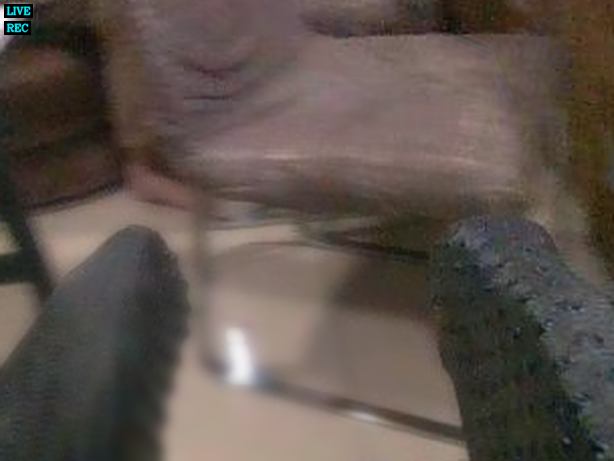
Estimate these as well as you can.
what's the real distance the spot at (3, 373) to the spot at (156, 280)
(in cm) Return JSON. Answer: {"answer_cm": 2.2}
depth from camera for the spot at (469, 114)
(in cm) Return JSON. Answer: {"answer_cm": 99.3}
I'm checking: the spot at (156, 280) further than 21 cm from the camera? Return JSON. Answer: {"answer": false}
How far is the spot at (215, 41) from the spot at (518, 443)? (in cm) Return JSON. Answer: {"answer_cm": 105.4}
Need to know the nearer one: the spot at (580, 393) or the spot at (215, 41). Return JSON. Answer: {"answer": "spot at (580, 393)"}
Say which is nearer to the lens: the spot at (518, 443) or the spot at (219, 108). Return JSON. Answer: {"answer": "spot at (518, 443)"}
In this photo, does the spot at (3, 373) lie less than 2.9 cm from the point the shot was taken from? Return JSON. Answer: {"answer": false}
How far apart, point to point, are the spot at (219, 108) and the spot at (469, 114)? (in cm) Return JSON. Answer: {"answer_cm": 32.2}
